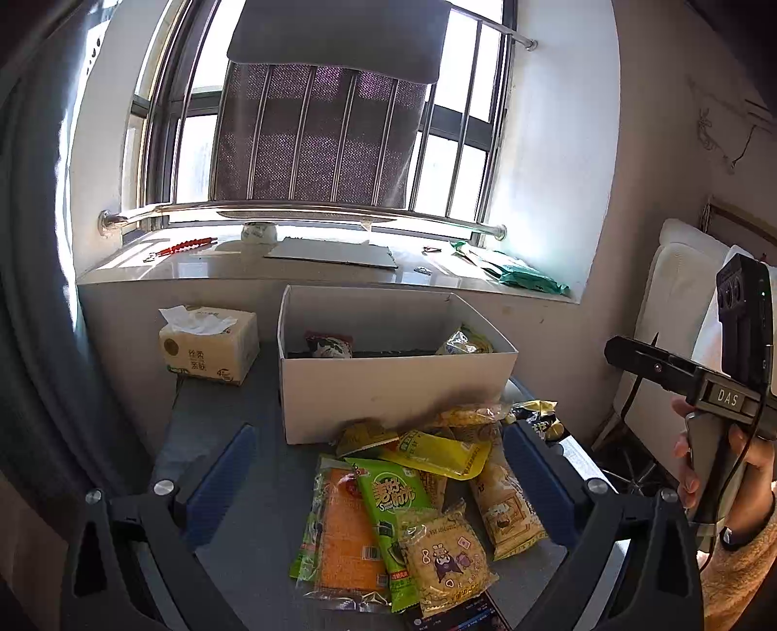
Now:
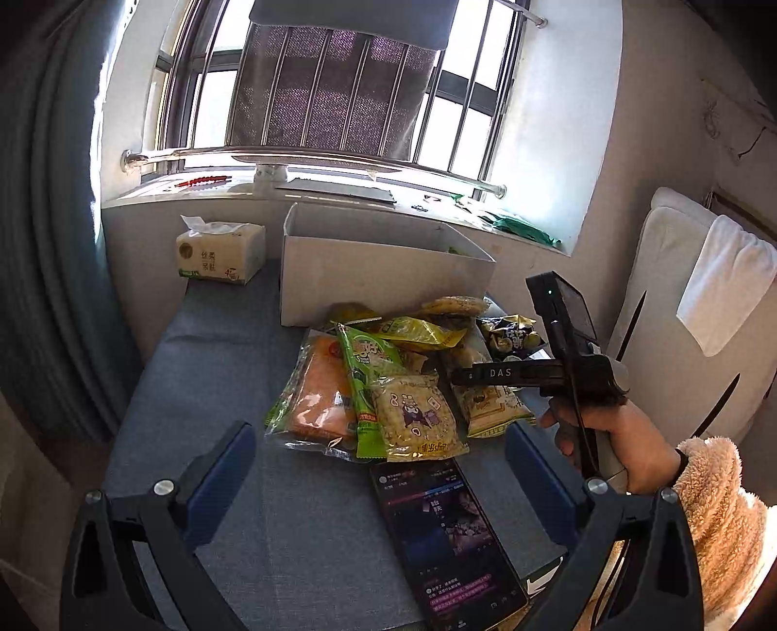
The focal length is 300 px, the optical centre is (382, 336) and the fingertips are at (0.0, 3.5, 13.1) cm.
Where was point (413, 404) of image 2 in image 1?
[445, 552]
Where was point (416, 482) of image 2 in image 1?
[449, 618]
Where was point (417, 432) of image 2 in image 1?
[450, 583]
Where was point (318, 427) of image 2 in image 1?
[349, 587]
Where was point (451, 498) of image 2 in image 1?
[483, 623]
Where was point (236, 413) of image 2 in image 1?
[255, 563]
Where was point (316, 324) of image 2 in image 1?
[326, 443]
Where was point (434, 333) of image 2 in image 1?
[457, 455]
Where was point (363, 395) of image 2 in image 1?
[393, 552]
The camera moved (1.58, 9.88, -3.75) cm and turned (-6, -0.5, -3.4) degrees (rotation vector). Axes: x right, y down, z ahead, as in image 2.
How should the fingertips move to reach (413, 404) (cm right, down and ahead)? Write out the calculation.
Match in image 1: (445, 552)
Lens distortion: too large to triangulate
Depth by eye ≈ 24.5 cm
Right of the camera = (x − centre x) × depth / focal length = (413 − 382) × 24.5 / 300 = 2.5 cm
Down from the camera = (y − centre y) × depth / focal length = (404 − 336) × 24.5 / 300 = 5.6 cm
Offset = (right, down, depth) − fingertips = (2.5, 5.6, 24.5) − (0.0, 3.5, 13.1) = (2.5, 2.1, 11.4) cm
Would closing now pinch that exact spot? no
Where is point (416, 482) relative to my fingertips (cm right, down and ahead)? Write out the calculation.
Match in image 1: (449, 618)
Lens distortion: too large to triangulate
Depth by eye ≈ 21.7 cm
Right of the camera ≈ 2.7 cm
Down from the camera ≈ 11.6 cm
Offset = (right, down, depth) − fingertips = (2.7, 11.6, 21.7) − (0.0, 3.5, 13.1) = (2.7, 8.1, 8.6) cm
Would closing now pinch that exact spot? no
